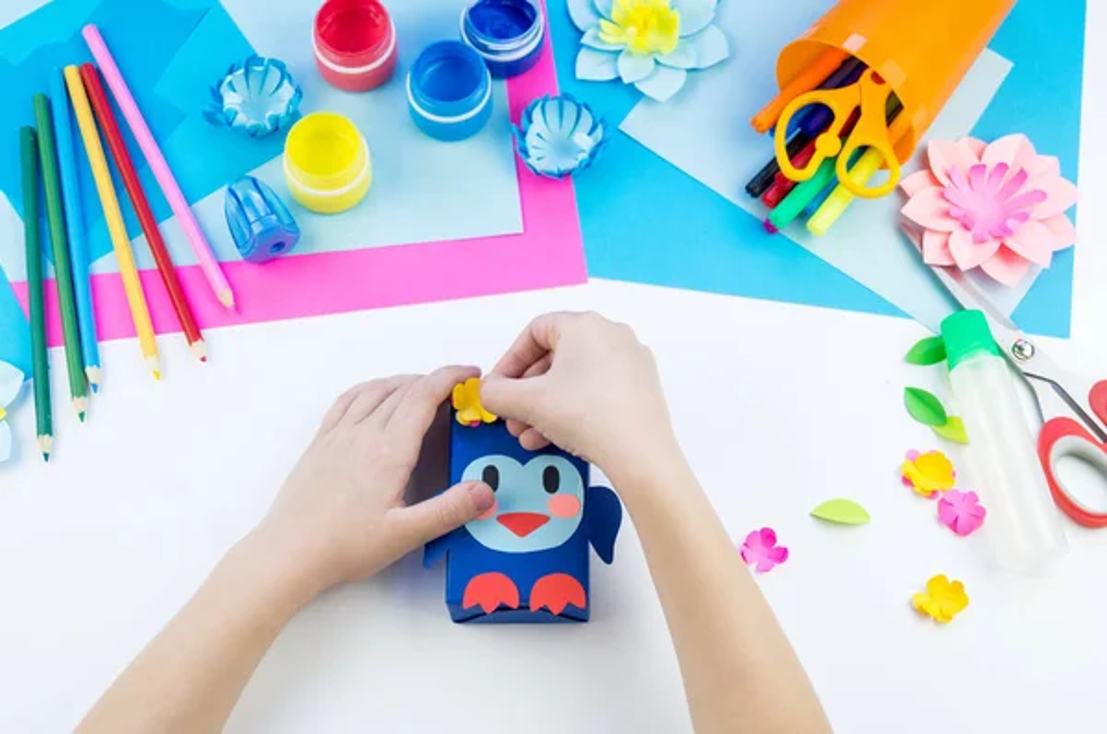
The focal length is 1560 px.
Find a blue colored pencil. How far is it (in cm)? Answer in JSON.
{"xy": [76, 222], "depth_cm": 82.4}
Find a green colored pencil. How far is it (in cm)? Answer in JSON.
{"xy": [37, 290], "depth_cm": 81.1}
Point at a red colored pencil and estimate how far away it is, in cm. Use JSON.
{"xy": [141, 209], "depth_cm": 83.1}
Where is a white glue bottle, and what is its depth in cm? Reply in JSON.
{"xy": [1000, 449], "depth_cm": 80.7}
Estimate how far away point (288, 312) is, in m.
0.83
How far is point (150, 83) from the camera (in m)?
0.87
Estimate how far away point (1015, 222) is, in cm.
85.7
